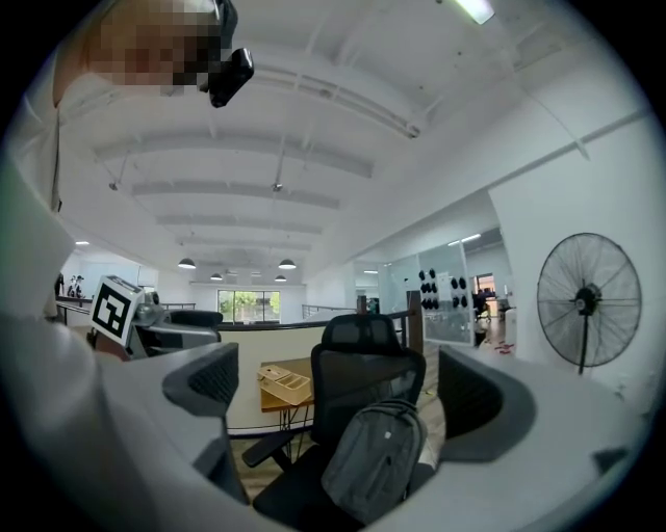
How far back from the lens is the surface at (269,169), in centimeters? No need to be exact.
~268 cm
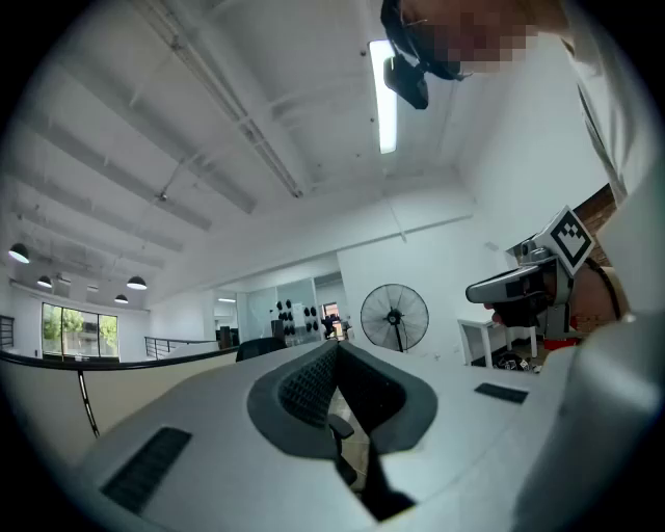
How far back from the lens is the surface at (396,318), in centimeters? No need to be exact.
~170 cm
